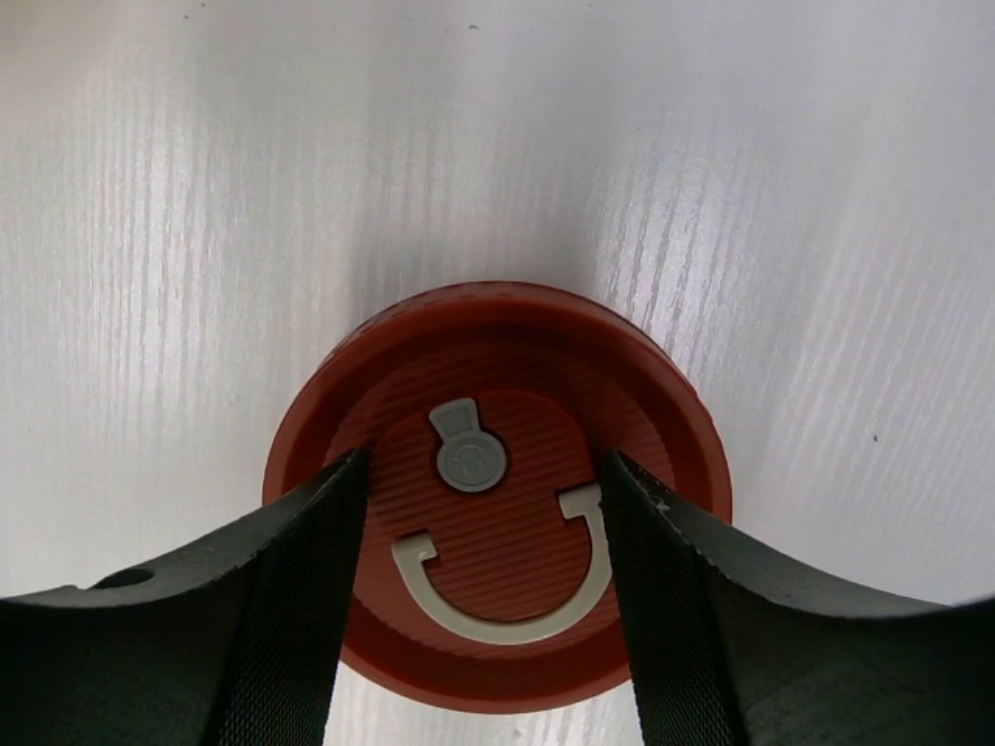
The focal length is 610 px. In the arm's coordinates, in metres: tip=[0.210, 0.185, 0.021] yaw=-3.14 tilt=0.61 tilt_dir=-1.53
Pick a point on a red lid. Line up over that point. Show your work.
Red lid: pixel (498, 561)
Spot straight below the gripper: (482, 460)
Error right in the picture ≈ 0.004 m
Error up in the picture ≈ -0.023 m
Picture right, in the arm's axes = (cos(yaw), sin(yaw)) = (cos(-3.14), sin(-3.14)) = (-1.000, -0.002)
Picture up, in the arm's axes = (-sin(yaw), cos(yaw)) = (0.002, -1.000)
Move = error right * picture right + error up * picture up = 0.004 * (-1.000, -0.002) + (-0.023) * (0.002, -1.000) = (-0.004, 0.023) m
Target = tip + move = (0.210, 0.185) + (-0.004, 0.023) = (0.206, 0.208) m
Distance to move = sqrt((-0.004)^2 + 0.023^2) = 0.023 m
Lined up before the move (within 0.02 m)? 0.023 >= 0.02, so no
